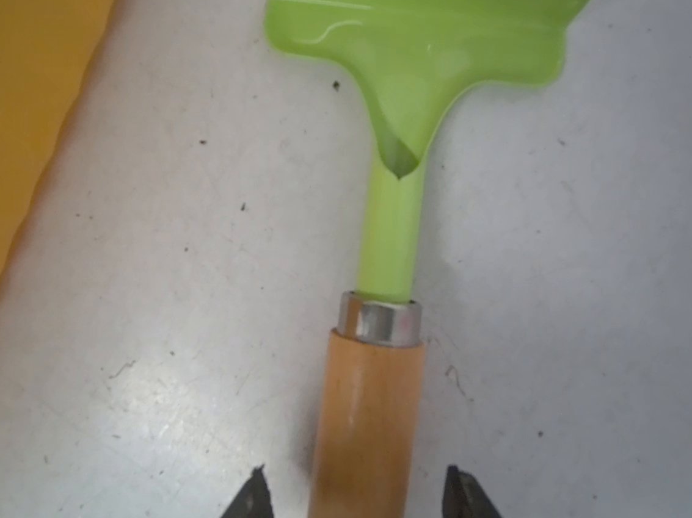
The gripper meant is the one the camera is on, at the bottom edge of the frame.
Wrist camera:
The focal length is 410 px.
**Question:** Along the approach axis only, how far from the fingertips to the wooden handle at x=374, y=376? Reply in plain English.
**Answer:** The approach depth from the fingertips to the wooden handle at x=374, y=376 is about 0.006 m.

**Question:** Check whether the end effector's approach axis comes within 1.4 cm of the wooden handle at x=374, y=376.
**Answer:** nope

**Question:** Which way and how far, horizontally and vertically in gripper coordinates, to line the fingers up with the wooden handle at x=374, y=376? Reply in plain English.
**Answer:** The alignment correction needed for the wooden handle at x=374, y=376 in the gripper's frame is 0.002 m to the right and 0.029 m up.

